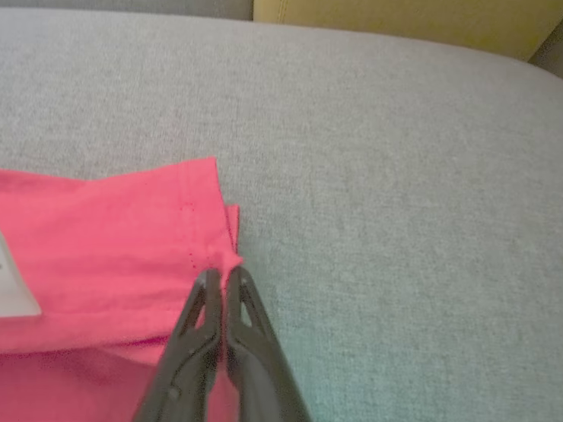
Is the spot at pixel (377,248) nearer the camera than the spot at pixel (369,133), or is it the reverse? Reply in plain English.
Should be the spot at pixel (377,248).
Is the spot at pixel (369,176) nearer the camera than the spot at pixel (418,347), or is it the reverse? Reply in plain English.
Should be the spot at pixel (418,347).
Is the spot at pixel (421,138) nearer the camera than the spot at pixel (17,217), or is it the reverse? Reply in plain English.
Should be the spot at pixel (17,217).
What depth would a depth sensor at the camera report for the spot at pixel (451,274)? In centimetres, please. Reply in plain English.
About 19.1cm from the camera.
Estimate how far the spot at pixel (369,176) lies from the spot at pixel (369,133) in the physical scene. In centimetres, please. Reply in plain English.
~3.4cm
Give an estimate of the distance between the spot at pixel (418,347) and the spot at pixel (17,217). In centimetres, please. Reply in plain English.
They're about 17.8cm apart.
